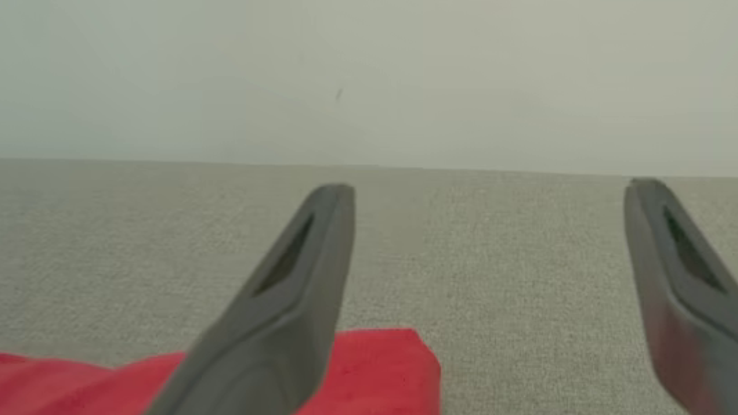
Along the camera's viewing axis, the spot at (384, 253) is 15.5 inches out.
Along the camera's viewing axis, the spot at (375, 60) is 25.7 inches out.
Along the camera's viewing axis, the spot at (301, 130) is 27.7 inches out.
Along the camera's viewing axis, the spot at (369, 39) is 25.3 inches out.
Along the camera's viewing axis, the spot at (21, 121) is 29.8 inches out.
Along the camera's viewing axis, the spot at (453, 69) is 25.2 inches out.
